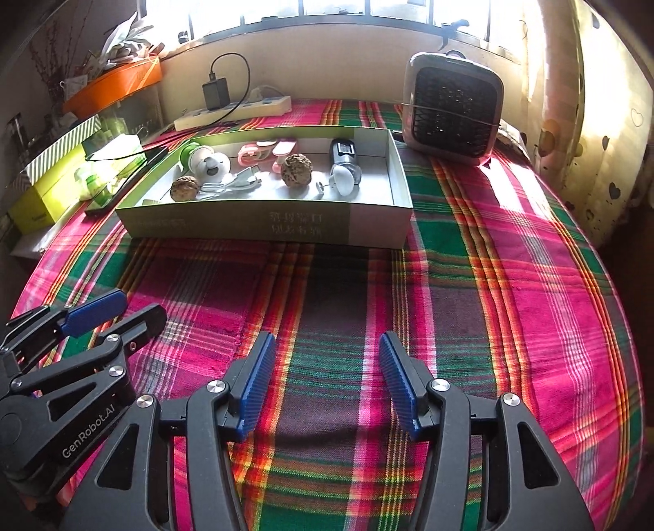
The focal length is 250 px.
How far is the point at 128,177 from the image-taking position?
304 mm

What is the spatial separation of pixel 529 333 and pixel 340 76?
56.8 cm

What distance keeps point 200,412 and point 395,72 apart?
0.61 metres

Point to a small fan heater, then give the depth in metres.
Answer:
(452, 108), 0.204 metres

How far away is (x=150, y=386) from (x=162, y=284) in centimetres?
7.5

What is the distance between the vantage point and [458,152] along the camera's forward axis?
0.24m

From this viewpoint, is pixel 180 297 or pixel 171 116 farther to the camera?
pixel 171 116

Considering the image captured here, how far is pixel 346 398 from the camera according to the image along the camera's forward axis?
0.11 m

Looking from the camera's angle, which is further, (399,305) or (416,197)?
(416,197)

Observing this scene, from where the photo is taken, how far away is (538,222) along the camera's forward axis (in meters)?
0.19

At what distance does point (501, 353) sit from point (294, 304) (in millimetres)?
126

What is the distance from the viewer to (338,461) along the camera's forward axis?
88 mm

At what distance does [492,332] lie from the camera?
123mm

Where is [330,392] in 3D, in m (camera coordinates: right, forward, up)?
(0.003, 0.110, -0.056)

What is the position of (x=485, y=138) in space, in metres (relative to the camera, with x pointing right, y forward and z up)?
(0.181, 0.211, 0.152)

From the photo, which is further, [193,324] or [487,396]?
[193,324]

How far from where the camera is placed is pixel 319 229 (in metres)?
0.15

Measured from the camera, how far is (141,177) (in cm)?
27.2
